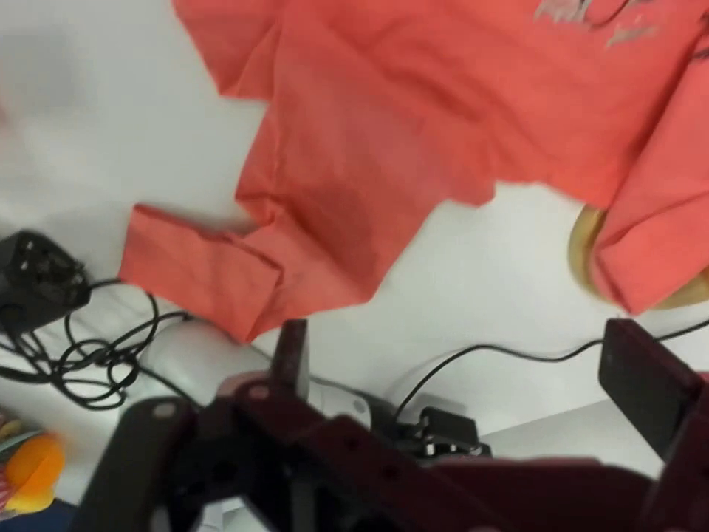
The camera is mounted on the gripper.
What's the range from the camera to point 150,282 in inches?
16.4
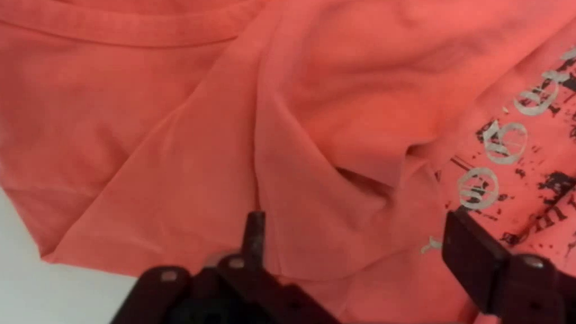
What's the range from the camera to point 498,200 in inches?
9.0
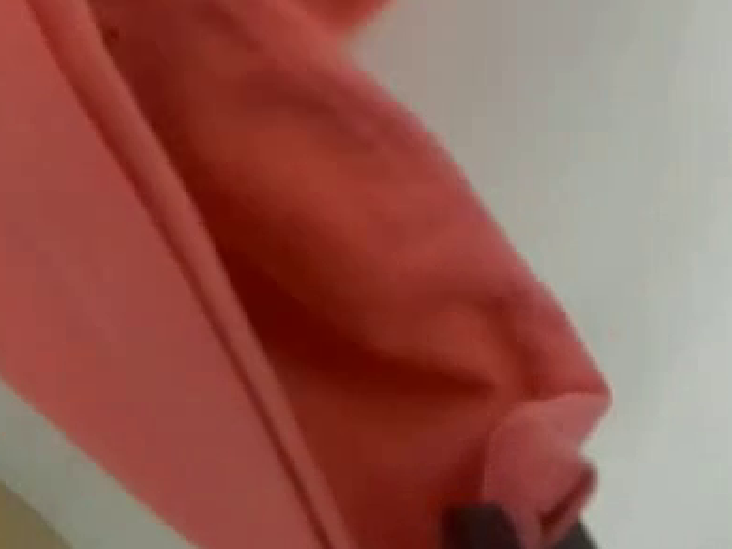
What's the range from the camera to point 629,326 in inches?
11.2
